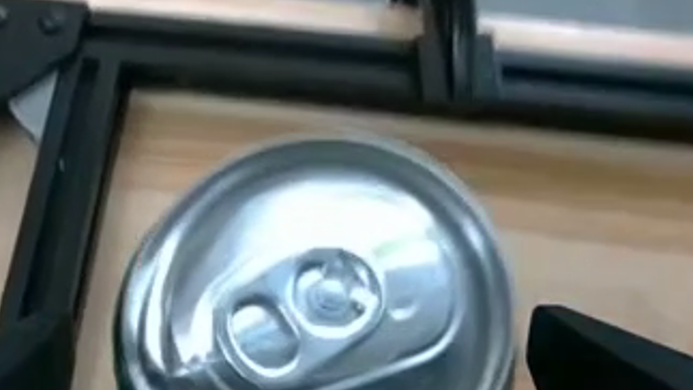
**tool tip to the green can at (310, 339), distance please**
~0.1 in

